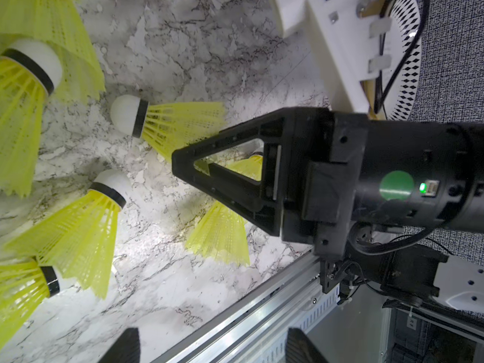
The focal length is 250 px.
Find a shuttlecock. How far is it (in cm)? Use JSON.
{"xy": [71, 240], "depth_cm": 13.9}
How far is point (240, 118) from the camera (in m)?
0.267
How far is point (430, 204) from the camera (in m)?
0.119
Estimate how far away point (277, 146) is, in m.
0.132
